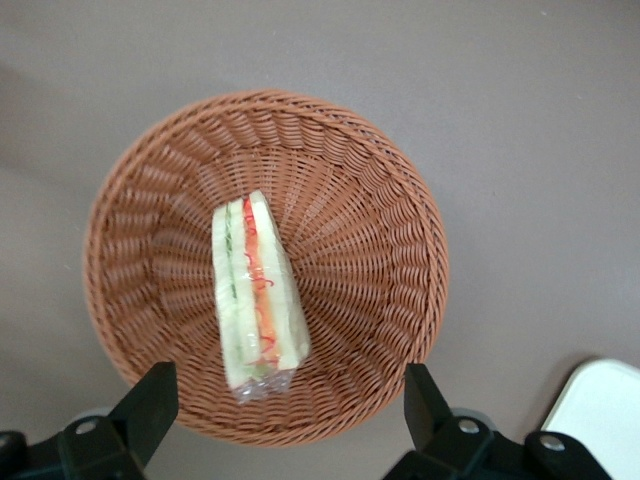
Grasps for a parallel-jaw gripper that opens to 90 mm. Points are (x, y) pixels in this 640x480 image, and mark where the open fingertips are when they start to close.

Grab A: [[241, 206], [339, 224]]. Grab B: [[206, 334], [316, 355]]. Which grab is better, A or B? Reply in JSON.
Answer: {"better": "B", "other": "slips"}

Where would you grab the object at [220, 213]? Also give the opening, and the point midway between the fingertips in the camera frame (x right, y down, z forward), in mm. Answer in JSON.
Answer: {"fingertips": [[204, 305], [298, 269]], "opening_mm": 74, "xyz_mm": [-52, 31, 280]}

